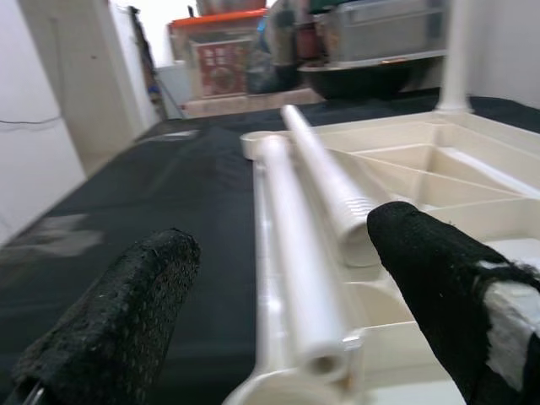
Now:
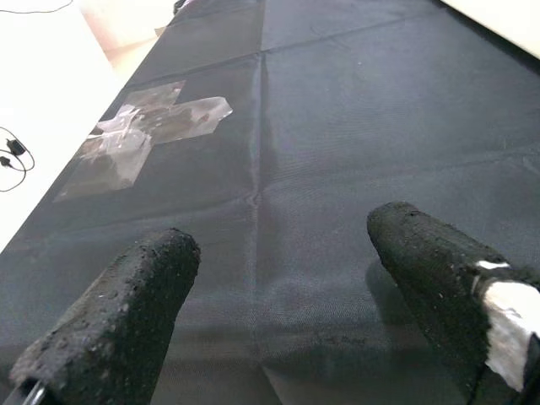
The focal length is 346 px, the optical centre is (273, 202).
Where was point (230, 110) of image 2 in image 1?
[101, 241]
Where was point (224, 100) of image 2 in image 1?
[101, 233]
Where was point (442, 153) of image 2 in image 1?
hidden
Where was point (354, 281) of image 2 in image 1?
hidden
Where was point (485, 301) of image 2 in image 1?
on the gripper
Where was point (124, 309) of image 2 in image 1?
on the gripper
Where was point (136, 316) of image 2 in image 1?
on the gripper
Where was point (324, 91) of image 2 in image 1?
hidden
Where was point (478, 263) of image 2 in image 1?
on the gripper
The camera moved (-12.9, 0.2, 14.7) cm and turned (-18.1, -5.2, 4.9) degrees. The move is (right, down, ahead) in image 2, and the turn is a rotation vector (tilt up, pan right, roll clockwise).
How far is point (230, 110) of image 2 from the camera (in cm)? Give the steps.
Same point in image 1: (101, 241)
Lens distortion: small
With the camera's turn undone = (101, 241) rotated by (18.1, 5.2, -4.9) degrees = (137, 144)
Disparity in x = 137 − 230 = -93 px
Pixels from centre = 137 − 273 = -136 px
Depth = (focal length × move right − pixels from centre × move ahead) / disparity = (346 × (-12.9) − (-136) × 14.7) / (-93) = (-4463.4 − (-1999.2)) / (-93) = -2464.2 / (-93) = 26.5 cm
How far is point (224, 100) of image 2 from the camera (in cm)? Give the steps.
Same point in image 1: (101, 233)
Lens distortion: small
With the camera's turn undone = (101, 233) rotated by (18.1, 5.2, -4.9) degrees = (135, 136)
Disparity in x = 135 − 224 = -89 px
Pixels from centre = 135 − 273 = -138 px
Depth = (focal length × move right − pixels from centre × move ahead) / disparity = (346 × (-12.9) − (-138) × 14.7) / (-89) = (-4463.4 − (-2028.6)) / (-89) = -2434.8 / (-89) = 27.4 cm
